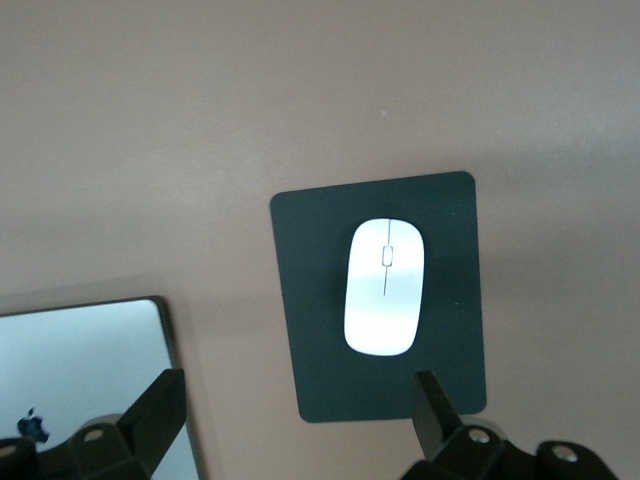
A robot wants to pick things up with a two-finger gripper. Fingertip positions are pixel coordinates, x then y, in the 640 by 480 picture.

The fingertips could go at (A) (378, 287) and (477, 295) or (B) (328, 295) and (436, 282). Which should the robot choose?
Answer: B

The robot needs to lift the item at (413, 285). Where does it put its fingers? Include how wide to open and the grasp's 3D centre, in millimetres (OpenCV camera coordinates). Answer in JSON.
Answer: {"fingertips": [[333, 283], [431, 287]], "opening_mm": 79, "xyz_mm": [48, 33, 317]}

